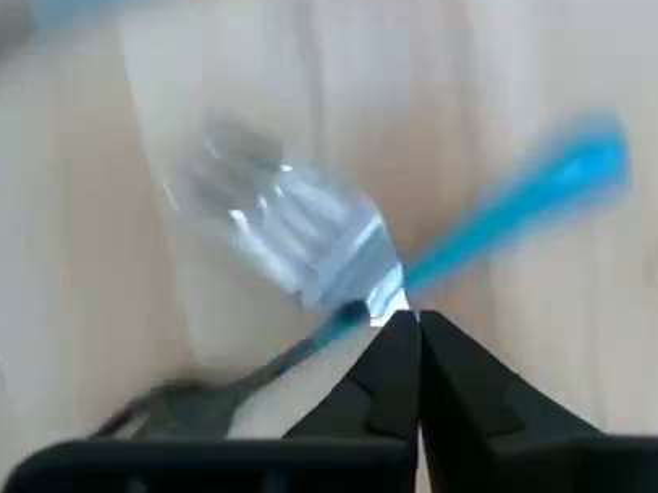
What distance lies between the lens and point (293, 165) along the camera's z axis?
5.16 inches

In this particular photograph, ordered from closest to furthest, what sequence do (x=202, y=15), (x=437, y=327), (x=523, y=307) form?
(x=437, y=327)
(x=202, y=15)
(x=523, y=307)

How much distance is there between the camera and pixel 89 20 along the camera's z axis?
0.396 feet

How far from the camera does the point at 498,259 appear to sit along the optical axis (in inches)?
5.58

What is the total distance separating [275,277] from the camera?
13.5 centimetres

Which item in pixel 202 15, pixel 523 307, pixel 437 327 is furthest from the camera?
pixel 523 307

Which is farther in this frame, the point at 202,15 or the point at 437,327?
the point at 202,15

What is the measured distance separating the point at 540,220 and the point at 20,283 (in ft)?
0.436

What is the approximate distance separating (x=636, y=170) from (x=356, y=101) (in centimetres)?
8.3

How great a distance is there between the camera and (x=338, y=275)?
13.6 centimetres

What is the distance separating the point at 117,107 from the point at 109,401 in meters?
0.072

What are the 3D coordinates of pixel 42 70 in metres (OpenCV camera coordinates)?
(-0.064, -0.040, 0.121)

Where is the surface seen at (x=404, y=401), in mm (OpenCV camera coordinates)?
(10, 20, 67)

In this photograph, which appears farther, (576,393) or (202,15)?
(576,393)

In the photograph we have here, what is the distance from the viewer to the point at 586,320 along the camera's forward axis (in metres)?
0.148

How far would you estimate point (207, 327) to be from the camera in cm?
13.5

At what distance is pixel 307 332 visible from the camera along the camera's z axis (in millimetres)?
138

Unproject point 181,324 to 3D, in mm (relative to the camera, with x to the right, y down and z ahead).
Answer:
(-37, 19, 134)

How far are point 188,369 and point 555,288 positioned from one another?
10.2cm

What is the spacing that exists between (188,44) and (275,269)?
5.7cm

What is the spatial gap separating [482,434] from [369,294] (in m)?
0.078

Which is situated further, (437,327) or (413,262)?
(413,262)

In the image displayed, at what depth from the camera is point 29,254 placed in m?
0.127
